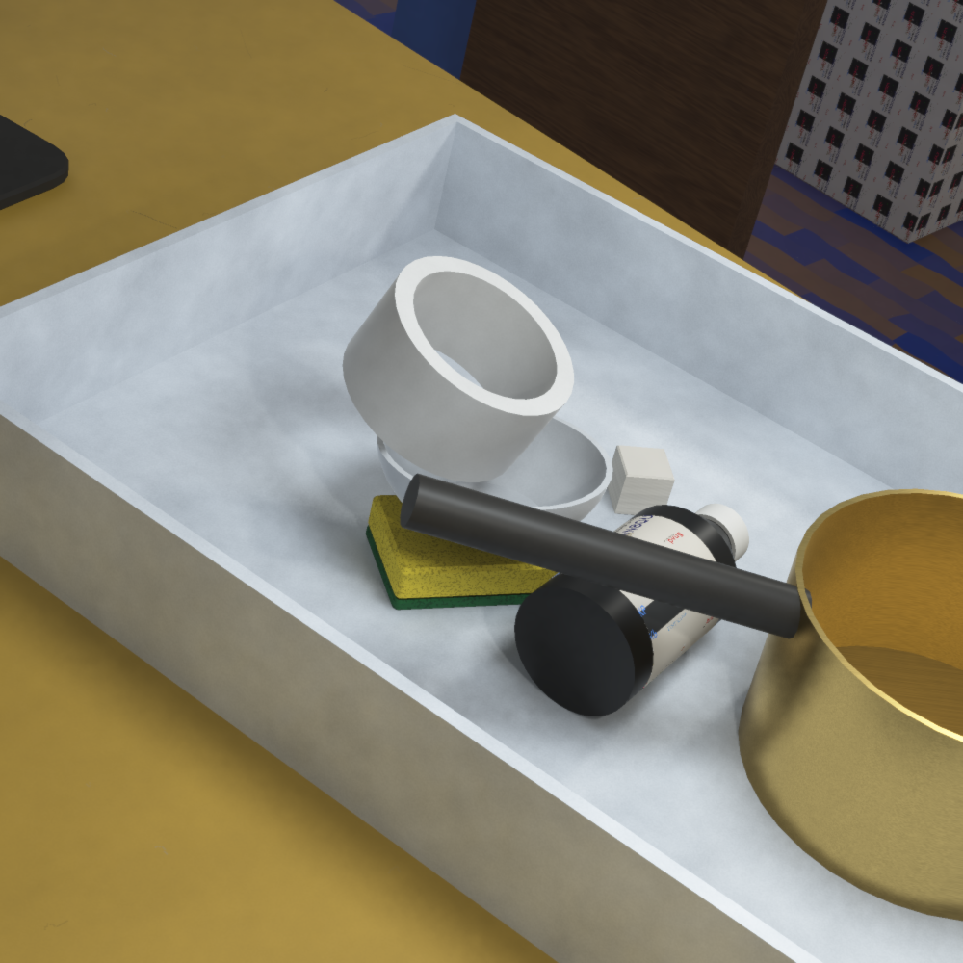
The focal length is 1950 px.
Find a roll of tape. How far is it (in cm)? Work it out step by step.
Pixel: (434, 394)
Endpoints: (377, 306), (537, 434)
Apparent span = √((537 − 377)² + (434 − 306)²) = 205 px
Physical span ≈ 9.1 cm
Depth = focal length × physical span / apparent span = 1950 × 9.1 / 205 = 86.6 cm
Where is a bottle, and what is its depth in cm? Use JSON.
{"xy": [615, 629], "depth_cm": 81.9}
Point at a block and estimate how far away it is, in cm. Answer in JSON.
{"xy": [639, 479], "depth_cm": 96.4}
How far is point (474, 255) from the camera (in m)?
1.15
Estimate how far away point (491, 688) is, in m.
0.86
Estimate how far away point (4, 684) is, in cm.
80.5
